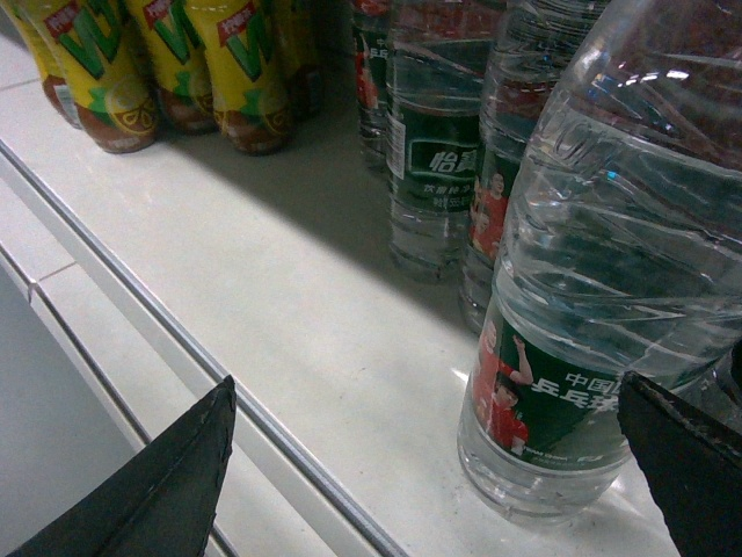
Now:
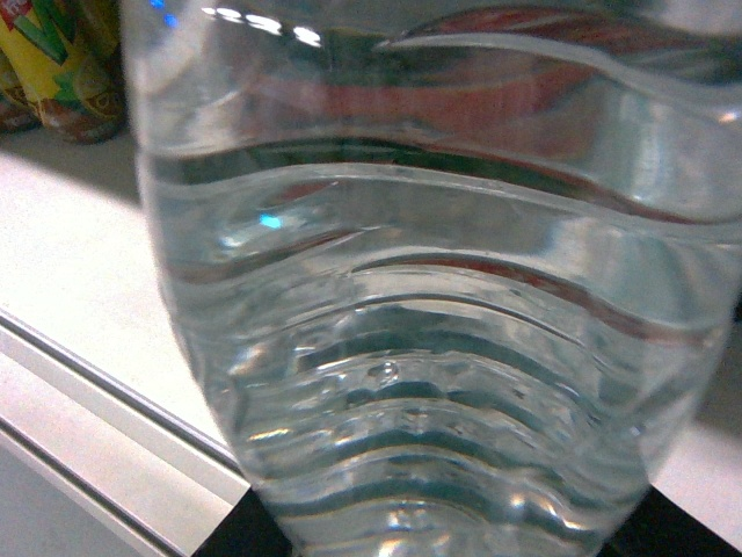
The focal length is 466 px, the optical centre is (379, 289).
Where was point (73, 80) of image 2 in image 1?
[259, 97]
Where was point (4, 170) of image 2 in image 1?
[178, 169]
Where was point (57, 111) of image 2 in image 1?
[237, 122]
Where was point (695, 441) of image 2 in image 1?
out of view
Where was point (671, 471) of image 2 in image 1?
out of view
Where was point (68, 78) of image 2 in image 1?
[256, 94]
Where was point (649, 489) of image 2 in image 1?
on the gripper
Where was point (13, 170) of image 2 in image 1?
[186, 170]
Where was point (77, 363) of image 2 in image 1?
hidden
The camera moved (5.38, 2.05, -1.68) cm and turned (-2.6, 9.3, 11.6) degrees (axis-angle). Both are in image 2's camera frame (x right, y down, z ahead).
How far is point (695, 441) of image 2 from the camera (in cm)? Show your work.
Match in image 1: out of view, so can't triangulate
Estimated depth: about 21.2 cm
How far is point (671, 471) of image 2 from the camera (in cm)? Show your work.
Match in image 1: out of view, so can't triangulate
Estimated depth: about 20.5 cm
